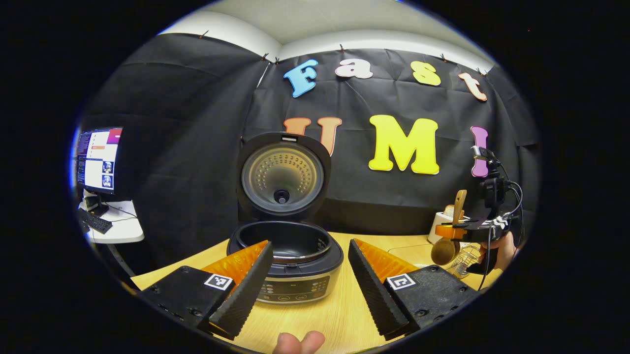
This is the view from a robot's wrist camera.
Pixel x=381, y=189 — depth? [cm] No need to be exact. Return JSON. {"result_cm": 63}
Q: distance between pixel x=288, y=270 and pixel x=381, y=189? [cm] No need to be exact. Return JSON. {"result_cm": 56}
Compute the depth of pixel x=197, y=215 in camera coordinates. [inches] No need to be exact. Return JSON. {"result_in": 26}
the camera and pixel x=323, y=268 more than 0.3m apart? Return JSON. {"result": false}
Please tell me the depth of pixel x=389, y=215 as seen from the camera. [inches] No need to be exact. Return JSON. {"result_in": 25}
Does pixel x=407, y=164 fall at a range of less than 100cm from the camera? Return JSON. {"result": true}
